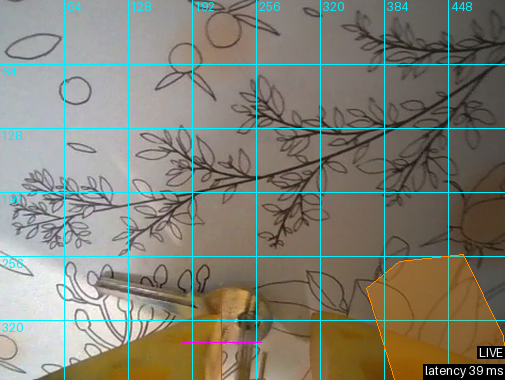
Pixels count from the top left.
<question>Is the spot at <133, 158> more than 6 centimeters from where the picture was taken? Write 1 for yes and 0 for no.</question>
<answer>1</answer>
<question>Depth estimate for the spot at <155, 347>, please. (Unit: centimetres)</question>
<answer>The camera is separated from the spot at <155, 347> by 7.7 centimeters.</answer>
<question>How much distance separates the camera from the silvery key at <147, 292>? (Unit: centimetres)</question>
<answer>Measured from the camera, the silvery key at <147, 292> is 9.4 centimeters away.</answer>
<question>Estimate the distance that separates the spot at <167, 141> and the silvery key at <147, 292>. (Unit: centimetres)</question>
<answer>The segment joining the spot at <167, 141> and the silvery key at <147, 292> has a length of 3.4 centimeters.</answer>
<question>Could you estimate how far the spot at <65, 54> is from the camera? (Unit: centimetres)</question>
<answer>The image puts the spot at <65, 54> at a depth of 8.0 centimeters.</answer>
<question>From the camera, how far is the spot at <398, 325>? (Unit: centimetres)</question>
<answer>From where the picture was taken, the spot at <398, 325> is about 9.4 centimeters away.</answer>
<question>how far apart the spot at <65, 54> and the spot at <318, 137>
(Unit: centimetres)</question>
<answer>The distance separating the spot at <65, 54> and the spot at <318, 137> is roughly 5.2 centimeters.</answer>
